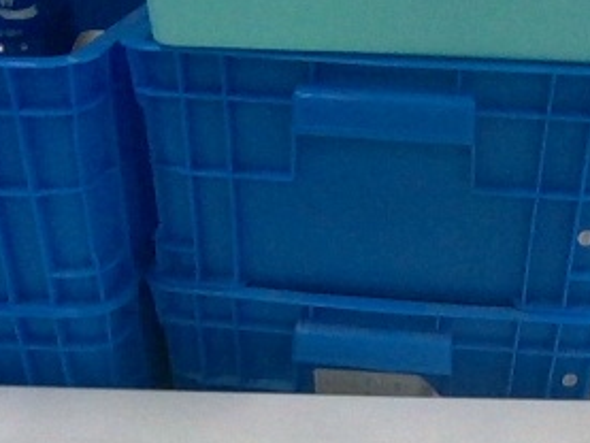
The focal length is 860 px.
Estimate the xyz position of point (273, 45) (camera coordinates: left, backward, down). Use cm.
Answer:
(1.1, -48.8, -9.6)

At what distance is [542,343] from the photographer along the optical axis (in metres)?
0.547

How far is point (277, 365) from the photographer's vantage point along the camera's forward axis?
583 mm

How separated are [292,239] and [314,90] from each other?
10.0 centimetres

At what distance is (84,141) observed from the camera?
0.505 metres

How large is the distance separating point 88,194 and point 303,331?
0.157 metres

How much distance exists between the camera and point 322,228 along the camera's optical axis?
21.21 inches

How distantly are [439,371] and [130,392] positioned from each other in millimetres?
199

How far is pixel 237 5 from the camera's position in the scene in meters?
0.481

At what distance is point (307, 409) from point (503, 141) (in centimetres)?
20.2

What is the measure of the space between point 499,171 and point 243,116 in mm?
154

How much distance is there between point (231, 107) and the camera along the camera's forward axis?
513mm

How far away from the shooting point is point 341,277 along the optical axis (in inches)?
21.71

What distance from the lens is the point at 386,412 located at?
52.2 cm

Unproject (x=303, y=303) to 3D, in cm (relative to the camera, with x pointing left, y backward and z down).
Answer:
(-0.5, -55.2, 5.4)

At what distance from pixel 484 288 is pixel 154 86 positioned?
0.237 m

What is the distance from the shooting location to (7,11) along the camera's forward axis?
79.4 cm

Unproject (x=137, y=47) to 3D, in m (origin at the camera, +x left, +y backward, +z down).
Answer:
(0.088, -0.504, -0.096)
